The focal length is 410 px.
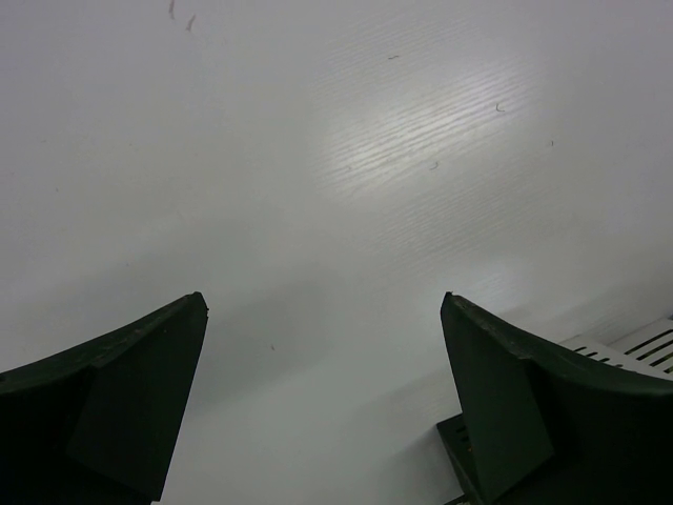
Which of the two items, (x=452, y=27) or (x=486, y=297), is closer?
(x=452, y=27)

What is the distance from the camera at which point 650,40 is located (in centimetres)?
34.5

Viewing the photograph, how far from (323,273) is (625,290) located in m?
0.28

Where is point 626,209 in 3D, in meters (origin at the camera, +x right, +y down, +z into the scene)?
(0.254, -0.038, 0.363)

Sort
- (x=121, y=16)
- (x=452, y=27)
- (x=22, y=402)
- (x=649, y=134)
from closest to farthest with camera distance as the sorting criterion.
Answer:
(x=22, y=402), (x=121, y=16), (x=452, y=27), (x=649, y=134)

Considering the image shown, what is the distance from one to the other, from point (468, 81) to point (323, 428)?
31.8 cm

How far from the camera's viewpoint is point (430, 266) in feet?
1.15

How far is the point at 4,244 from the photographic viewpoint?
31.3 cm

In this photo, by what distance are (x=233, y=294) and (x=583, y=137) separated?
323 millimetres

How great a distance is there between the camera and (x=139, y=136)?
31.3 cm

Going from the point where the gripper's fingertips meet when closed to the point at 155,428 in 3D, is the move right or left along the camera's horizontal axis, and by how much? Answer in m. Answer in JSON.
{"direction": "left", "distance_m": 0.043}

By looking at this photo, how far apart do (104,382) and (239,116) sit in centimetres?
26.9

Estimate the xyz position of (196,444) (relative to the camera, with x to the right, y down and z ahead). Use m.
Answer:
(-0.123, 0.164, 0.350)

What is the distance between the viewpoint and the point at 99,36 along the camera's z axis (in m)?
0.30

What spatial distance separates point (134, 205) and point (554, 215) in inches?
13.74

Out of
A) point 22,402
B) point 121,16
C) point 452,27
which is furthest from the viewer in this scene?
point 452,27

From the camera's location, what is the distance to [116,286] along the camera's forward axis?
32.5cm

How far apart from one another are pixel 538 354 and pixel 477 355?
24 millimetres

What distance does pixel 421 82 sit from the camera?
1.081 ft

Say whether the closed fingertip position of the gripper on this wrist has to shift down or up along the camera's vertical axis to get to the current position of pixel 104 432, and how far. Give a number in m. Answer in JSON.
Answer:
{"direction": "down", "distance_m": 0.020}

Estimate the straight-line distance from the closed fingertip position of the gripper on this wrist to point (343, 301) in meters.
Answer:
0.20

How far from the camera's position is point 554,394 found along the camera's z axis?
0.235 ft

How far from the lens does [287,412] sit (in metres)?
0.35

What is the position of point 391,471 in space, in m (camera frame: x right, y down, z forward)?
(0.047, 0.199, 0.372)

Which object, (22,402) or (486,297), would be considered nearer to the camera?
(22,402)

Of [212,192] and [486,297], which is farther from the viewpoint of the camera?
[486,297]

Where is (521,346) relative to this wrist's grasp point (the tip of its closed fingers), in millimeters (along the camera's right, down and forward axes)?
(48, 3, -56)
